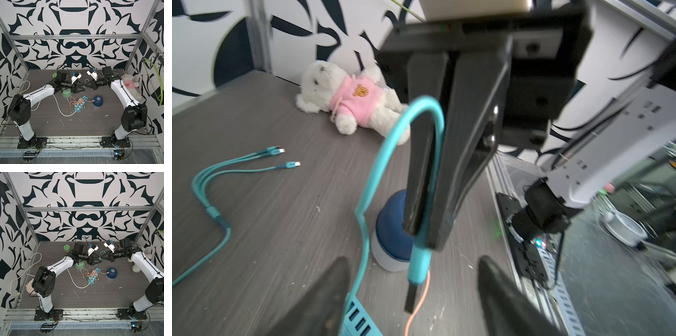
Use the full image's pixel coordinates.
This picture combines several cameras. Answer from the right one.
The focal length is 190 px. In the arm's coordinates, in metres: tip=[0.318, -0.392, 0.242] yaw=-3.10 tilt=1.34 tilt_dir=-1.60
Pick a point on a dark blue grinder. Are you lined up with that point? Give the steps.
Dark blue grinder: pixel (392, 232)
Spot straight below the gripper: (410, 267)
Offset right in the image ≈ 0.019 m (measured parallel to the ground, though from here the point appears left of the landing spot)
Offset up in the image ≈ 0.093 m
Image right, in the arm's axes = (cos(yaw), sin(yaw)) = (cos(-3.10), sin(-3.10)) = (-0.999, -0.042)
Image up, in the arm's axes = (-sin(yaw), cos(yaw)) = (0.042, -0.999)
Move = offset right × image right + offset up × image up = 0.019 × (-0.999, -0.042) + 0.093 × (0.042, -0.999) = (-0.015, -0.094) m
Goal = tip + move = (0.318, -0.392) + (-0.015, -0.094) = (0.303, -0.486) m
Length of the move = √((-0.015)² + (-0.094)²) = 0.095 m
Lined up (within 0.02 m)? 0.095 ≥ 0.02, so no
